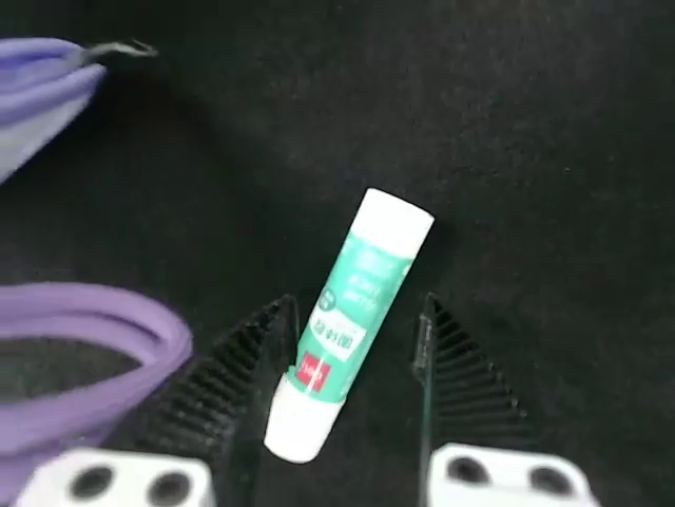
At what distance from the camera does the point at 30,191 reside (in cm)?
17.9

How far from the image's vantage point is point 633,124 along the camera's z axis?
13.0cm

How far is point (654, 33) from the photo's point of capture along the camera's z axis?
12.7 cm

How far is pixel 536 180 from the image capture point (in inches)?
5.38

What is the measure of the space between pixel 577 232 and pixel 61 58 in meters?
0.17

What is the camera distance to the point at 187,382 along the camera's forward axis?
10.2 cm

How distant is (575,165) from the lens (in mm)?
134

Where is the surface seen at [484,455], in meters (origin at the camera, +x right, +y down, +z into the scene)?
(0.023, 0.033, 0.078)

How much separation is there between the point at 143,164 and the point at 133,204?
0.01 meters

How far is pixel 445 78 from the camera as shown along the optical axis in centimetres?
14.0

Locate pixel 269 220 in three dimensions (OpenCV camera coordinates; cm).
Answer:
(-2.6, -1.1, 15.8)

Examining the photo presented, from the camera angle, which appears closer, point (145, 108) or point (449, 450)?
point (449, 450)

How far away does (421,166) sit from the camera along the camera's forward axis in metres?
0.14

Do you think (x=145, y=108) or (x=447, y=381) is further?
(x=145, y=108)

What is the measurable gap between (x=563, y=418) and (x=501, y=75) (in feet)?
0.34

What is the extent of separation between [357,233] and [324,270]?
0.02m

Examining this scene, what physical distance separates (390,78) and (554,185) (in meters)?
0.06

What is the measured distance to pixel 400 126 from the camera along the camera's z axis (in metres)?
0.14

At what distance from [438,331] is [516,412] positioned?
0.098 feet

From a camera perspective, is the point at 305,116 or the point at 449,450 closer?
the point at 449,450

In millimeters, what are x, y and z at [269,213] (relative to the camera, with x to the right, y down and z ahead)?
(-26, -13, 157)
